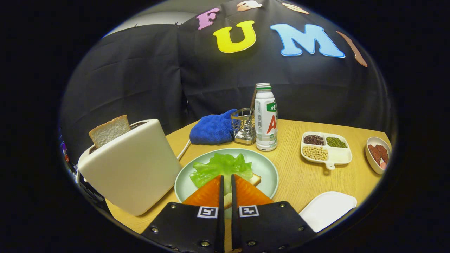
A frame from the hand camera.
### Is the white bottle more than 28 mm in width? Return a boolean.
True

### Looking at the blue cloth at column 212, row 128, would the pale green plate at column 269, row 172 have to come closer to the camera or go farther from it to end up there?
farther

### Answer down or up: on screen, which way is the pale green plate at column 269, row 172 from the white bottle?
down

